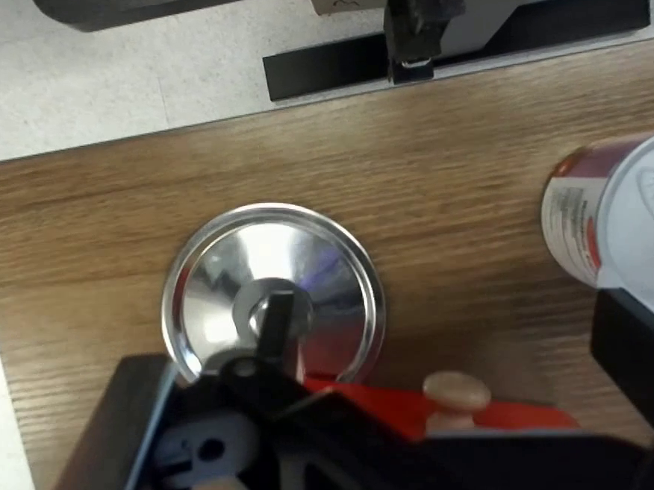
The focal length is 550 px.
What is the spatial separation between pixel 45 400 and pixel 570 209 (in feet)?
0.82

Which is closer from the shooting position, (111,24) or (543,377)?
(543,377)

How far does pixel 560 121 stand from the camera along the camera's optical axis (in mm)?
232

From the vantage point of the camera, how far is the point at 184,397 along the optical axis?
111mm

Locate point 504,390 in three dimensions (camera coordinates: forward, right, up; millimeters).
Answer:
(246, 81, -67)

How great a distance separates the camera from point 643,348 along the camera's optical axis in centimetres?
12.6

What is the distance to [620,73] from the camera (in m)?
0.23

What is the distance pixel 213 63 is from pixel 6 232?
0.83 metres

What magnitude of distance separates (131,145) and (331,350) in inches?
5.16

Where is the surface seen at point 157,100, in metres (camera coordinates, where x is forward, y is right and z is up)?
(1.040, -0.313, 0.269)

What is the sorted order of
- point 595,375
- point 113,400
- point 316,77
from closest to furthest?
point 113,400 → point 595,375 → point 316,77

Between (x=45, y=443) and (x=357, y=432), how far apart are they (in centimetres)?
24.3

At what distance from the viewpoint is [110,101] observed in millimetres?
1050

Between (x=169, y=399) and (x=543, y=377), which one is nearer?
(x=169, y=399)

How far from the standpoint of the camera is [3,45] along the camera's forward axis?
3.478 feet

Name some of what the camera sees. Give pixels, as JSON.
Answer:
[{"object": "round wooden knob", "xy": [456, 392]}]

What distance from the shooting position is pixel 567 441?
87 millimetres

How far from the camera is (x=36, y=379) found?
0.27 meters
